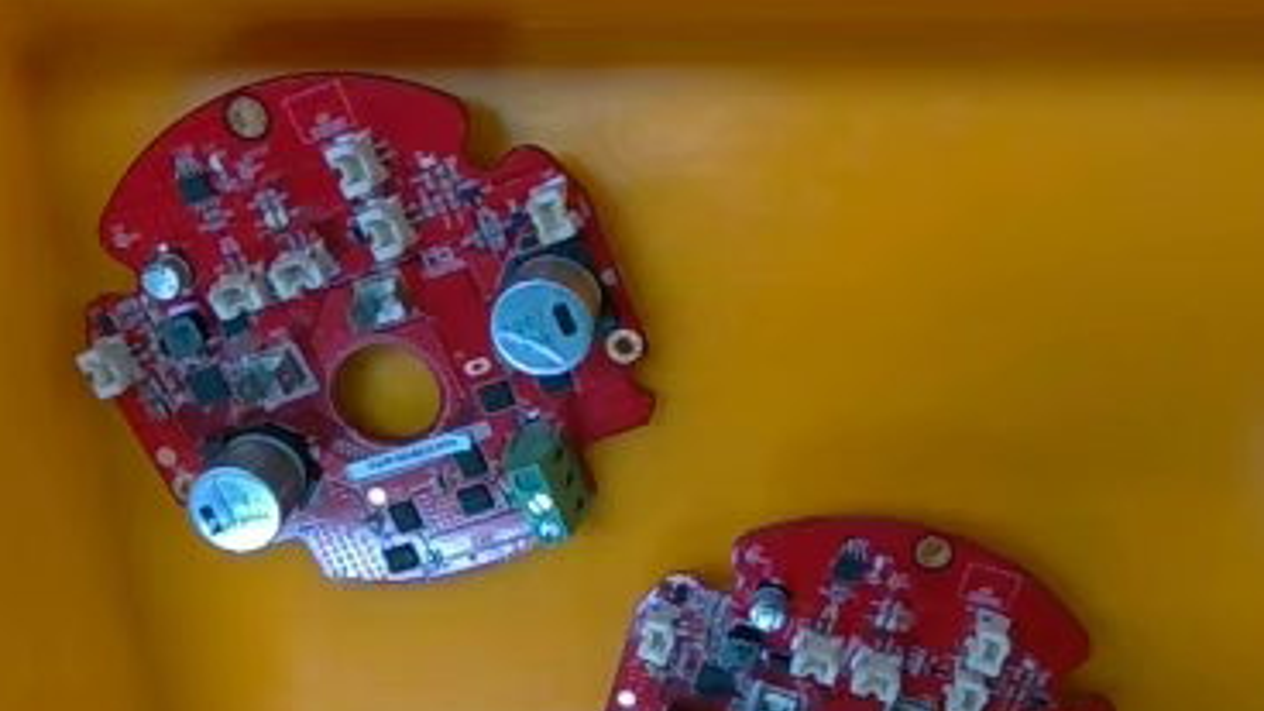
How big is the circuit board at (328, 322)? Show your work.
Actual span ≈ 8.6 cm
Endpoints: (128, 292), (634, 369)
Apparent span = √((634 - 128)² + (369 - 292)²) = 512 px
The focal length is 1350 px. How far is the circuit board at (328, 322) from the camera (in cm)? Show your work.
Distance = focal length × actual span / apparent span = 1350 × 8.6 / 512 = 22.7 cm
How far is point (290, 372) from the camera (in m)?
0.232
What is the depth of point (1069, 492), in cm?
24.4
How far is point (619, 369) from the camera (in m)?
0.233
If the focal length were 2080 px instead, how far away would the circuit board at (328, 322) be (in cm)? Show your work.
Distance = focal length × actual span / apparent span = 2080 × 8.6 / 512 = 34.9 cm
